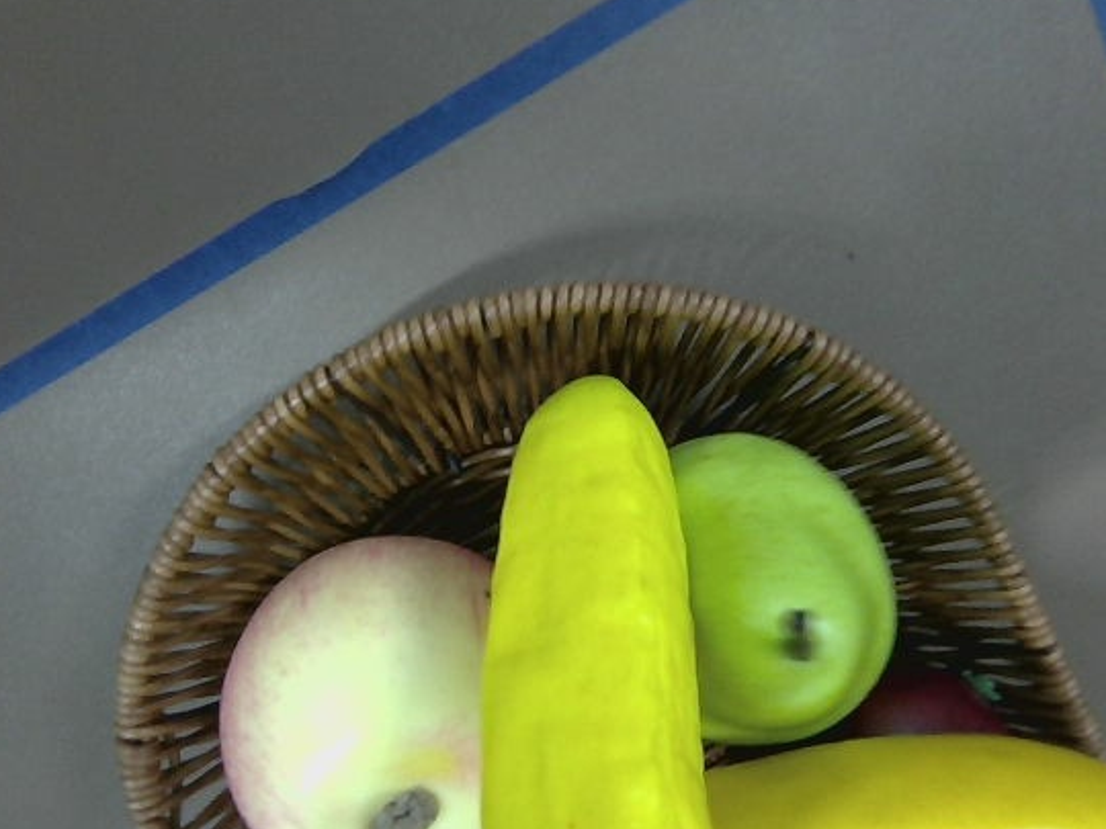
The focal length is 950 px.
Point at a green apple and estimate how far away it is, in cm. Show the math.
Pixel: (789, 576)
Edges: (773, 439), (808, 736)
Size in the image = √((808 - 773)² + (736 - 439)²) = 299 px
True size ≈ 6.7 cm
Distance from the camera = focal length · true size / size in the image = 950 · 6.7 / 299 = 21.3 cm
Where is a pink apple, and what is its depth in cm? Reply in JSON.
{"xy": [353, 684], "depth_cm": 21.4}
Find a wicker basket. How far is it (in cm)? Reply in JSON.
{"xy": [394, 439], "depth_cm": 24.5}
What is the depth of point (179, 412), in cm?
26.7
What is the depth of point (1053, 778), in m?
0.183
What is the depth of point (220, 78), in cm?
24.7
